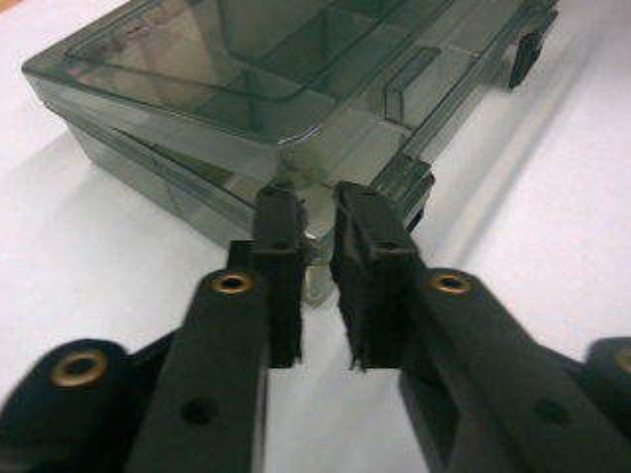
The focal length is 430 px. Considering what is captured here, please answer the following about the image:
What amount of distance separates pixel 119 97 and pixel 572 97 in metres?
0.193

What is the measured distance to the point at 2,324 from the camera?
14.0cm

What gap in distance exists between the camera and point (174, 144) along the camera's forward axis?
0.403ft

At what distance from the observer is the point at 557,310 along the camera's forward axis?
0.141 m

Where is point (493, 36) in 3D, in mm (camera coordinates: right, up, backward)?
(64, 72, -157)

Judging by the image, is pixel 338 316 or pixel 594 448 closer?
pixel 594 448

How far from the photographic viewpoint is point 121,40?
0.169 m

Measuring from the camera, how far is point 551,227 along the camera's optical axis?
6.30 inches

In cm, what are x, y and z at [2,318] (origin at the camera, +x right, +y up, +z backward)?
(-11.0, -2.9, -14.2)

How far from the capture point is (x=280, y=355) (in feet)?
0.278

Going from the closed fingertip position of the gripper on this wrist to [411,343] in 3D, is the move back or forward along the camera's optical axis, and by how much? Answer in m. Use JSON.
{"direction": "back", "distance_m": 0.030}

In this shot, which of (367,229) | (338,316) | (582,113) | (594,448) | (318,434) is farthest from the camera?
(582,113)

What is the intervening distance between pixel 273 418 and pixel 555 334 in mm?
90

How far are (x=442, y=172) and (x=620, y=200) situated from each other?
0.064m

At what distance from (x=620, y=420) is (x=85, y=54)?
190 millimetres

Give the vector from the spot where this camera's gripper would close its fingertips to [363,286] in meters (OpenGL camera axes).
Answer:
(0.007, -0.008, 0.028)

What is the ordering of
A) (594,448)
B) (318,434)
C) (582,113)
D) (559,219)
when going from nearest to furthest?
(594,448) < (318,434) < (559,219) < (582,113)

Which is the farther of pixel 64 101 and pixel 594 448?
pixel 64 101

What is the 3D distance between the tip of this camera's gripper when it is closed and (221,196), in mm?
30

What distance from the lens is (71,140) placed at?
0.639ft

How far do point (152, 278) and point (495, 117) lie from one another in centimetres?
16.1

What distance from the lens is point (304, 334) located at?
5.40 inches

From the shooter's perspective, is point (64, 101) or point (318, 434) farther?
point (64, 101)

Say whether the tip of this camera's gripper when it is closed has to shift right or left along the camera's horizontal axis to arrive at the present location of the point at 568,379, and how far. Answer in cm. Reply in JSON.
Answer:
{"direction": "right", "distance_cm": 3.1}

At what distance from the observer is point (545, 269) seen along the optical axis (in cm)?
15.0

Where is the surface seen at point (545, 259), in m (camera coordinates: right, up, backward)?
(0.078, -0.008, -0.152)

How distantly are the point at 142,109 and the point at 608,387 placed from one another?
5.10 inches
